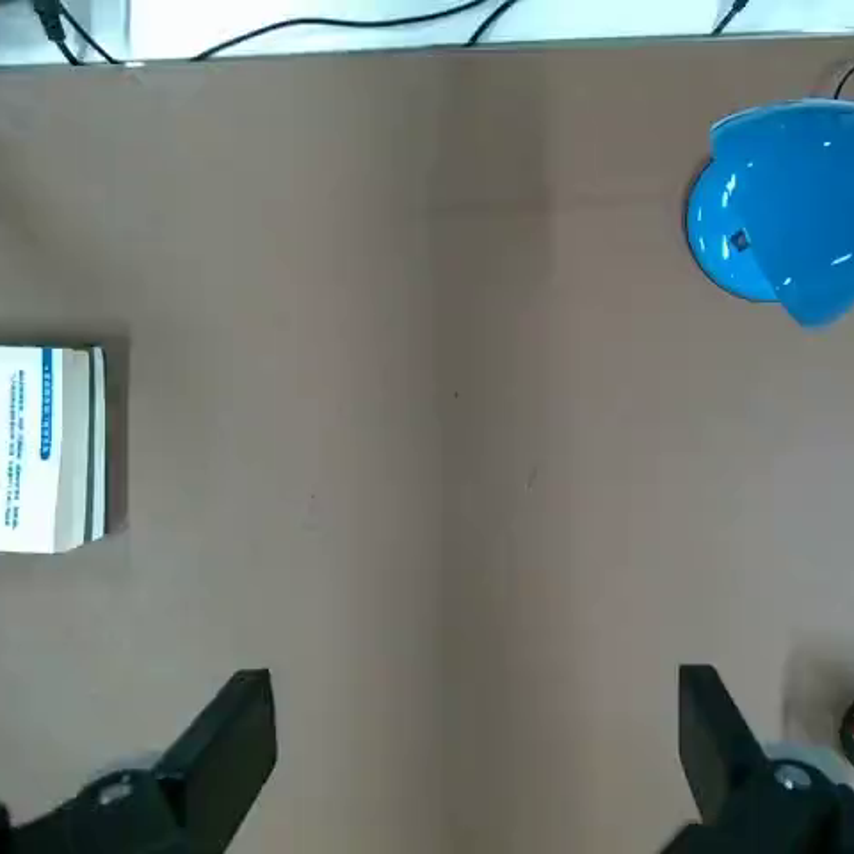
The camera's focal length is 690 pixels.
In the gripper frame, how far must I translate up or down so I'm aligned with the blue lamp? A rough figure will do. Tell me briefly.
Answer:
It's 0.14 m up.
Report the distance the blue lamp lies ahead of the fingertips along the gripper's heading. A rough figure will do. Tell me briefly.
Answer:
0.15 m or so.
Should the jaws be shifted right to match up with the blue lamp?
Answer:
Yep.
